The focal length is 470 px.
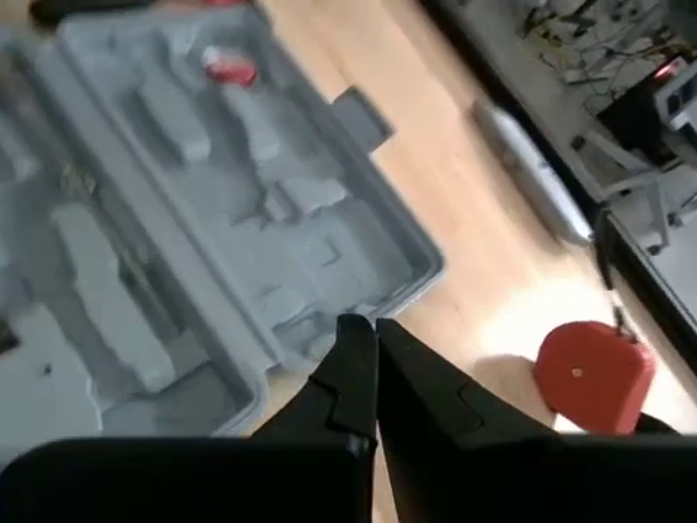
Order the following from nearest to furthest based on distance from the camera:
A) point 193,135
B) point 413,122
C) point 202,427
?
point 202,427 → point 193,135 → point 413,122

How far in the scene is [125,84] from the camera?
0.784 feet

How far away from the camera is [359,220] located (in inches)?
10.74

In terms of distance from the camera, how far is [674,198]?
99.49 inches

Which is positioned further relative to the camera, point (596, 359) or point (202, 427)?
point (596, 359)

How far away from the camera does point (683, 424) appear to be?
354 millimetres

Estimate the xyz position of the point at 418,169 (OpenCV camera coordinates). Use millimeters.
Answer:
(51, -67, 345)

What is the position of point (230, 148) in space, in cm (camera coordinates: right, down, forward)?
(-6.5, -6.1, 25.4)

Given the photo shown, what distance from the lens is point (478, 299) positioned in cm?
30.9

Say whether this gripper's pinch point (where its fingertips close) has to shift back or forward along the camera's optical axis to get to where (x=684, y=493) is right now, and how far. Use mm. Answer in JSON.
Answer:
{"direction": "back", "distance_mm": 73}

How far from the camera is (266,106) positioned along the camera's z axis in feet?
0.92

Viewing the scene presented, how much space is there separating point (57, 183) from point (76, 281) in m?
0.05

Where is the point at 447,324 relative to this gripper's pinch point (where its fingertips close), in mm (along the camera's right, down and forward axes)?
(53, 20, 177)

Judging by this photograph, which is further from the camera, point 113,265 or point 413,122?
point 413,122

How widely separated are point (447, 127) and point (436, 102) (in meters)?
0.03

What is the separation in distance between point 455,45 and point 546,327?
0.29 m

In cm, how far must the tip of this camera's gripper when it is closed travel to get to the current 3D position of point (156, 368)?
10.5

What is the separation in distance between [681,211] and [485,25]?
146.2cm

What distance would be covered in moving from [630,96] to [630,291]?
2711 mm

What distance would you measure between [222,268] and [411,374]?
0.14 m

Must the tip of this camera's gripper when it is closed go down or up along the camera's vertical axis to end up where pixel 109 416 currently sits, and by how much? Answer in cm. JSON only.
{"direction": "down", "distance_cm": 3.7}

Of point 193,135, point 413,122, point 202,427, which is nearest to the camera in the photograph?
point 202,427

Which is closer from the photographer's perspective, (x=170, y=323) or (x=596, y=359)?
(x=170, y=323)

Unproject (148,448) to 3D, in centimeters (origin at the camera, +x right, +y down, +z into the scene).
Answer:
(-1.5, 1.4, 3.4)

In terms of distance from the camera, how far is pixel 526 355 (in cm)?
30.7

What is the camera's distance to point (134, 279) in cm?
18.9

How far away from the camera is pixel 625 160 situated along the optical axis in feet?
7.79
